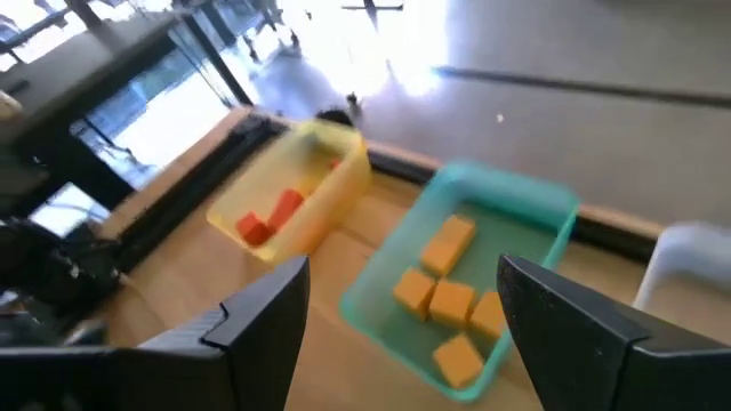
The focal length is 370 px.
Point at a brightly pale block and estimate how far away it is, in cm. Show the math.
Pixel: (448, 244)
Opposite edges: (435, 235), (462, 253)
Size in pixels = √((462 − 435)² + (253 − 235)²) = 32 px
Real size ≈ 3.1 cm
Distance from the camera = focal length × real size / size in pixels = 370 × 3.1 / 32 = 35.8 cm
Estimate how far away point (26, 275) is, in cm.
45.6
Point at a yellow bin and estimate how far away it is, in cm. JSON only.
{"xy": [292, 166], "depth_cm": 52.5}
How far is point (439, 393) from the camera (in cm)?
30.2
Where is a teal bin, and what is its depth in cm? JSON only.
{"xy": [521, 209], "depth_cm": 35.4}
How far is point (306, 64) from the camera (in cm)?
282.8
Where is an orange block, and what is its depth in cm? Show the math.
Pixel: (290, 199)
Opposite edges: (268, 227), (296, 192)
Size in pixels = √((296 − 268)² + (227 − 192)²) = 45 px
Real size ≈ 5.7 cm
Distance from the camera = focal length × real size / size in pixels = 370 × 5.7 / 45 = 46.9 cm
